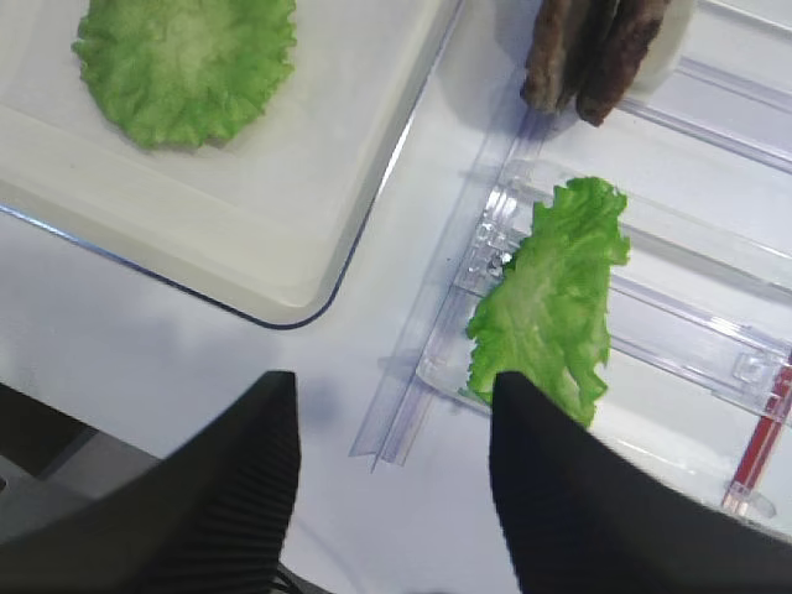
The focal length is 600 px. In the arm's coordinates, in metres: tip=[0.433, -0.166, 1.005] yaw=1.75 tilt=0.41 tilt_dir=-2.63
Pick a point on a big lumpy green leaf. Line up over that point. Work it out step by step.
Big lumpy green leaf: pixel (180, 73)
Going straight down, the gripper lands at: (446, 329)
Error right in the image: about -0.136 m
Error up in the image: about 0.130 m
Image right, in the arm's axes = (cos(yaw), sin(yaw)) = (cos(1.75), sin(1.75)) = (-0.178, 0.984)
Image up, in the arm's axes = (-sin(yaw), cos(yaw)) = (-0.984, -0.178)
Move = error right * image right + error up * image up = -0.136 * (-0.178, 0.984) + 0.130 * (-0.984, -0.178) = (-0.104, -0.157) m
Target = tip + move = (0.433, -0.166) + (-0.104, -0.157) = (0.329, -0.323) m
Length of the move = sqrt((-0.104)^2 + (-0.157)^2) = 0.188 m
Lined up before moving (within 0.02 m)? 0.188 >= 0.02, so no
